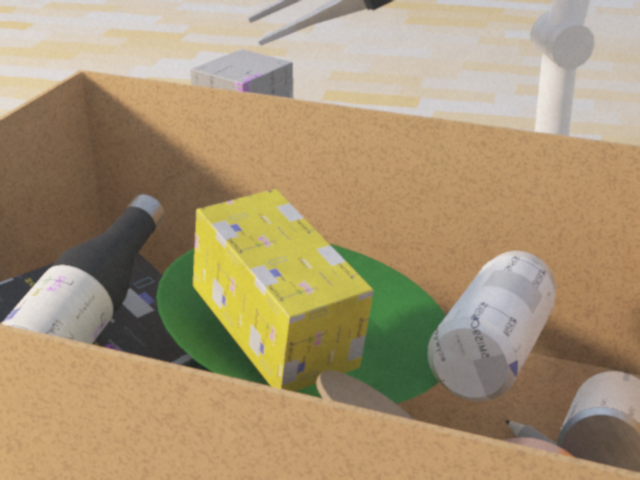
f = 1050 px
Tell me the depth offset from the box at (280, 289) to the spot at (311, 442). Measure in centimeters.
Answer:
-11.0
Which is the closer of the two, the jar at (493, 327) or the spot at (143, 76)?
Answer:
jar at (493, 327)
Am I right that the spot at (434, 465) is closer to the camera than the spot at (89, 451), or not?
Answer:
Yes.
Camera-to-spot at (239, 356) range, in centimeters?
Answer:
76.9
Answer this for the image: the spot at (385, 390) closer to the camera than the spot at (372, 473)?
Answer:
No.
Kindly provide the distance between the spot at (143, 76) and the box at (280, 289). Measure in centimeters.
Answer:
101.4
